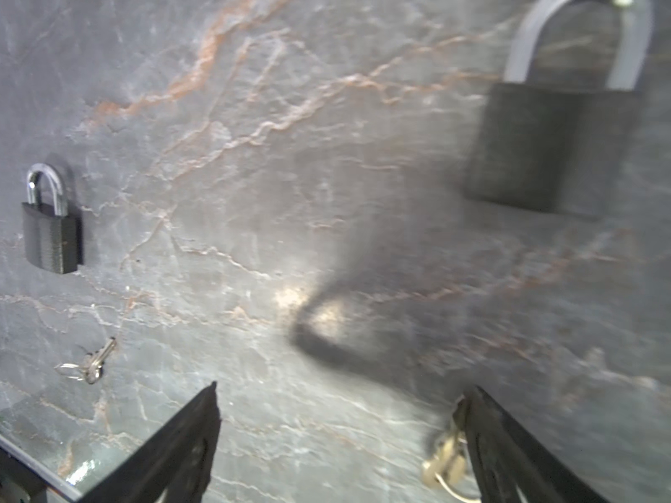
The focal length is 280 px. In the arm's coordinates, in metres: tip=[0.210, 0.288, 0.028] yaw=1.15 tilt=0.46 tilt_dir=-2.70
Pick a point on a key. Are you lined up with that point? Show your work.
Key: at (446, 457)
Where the gripper would land: (353, 372)
Error right in the image ≈ 0.036 m
Error up in the image ≈ -0.023 m
Image right, in the arm's axes = (cos(yaw), sin(yaw)) = (cos(1.15), sin(1.15)) = (0.408, 0.913)
Image up, in the arm's axes = (-sin(yaw), cos(yaw)) = (-0.913, 0.408)
Move = error right * image right + error up * image up = 0.036 * (0.408, 0.913) + (-0.023) * (-0.913, 0.408) = (0.036, 0.023) m
Goal = tip + move = (0.210, 0.288) + (0.036, 0.023) = (0.246, 0.311) m
Length of the move = sqrt(0.036^2 + 0.023^2) = 0.043 m
Lined up (within 0.02 m)? 0.043 >= 0.02, so no
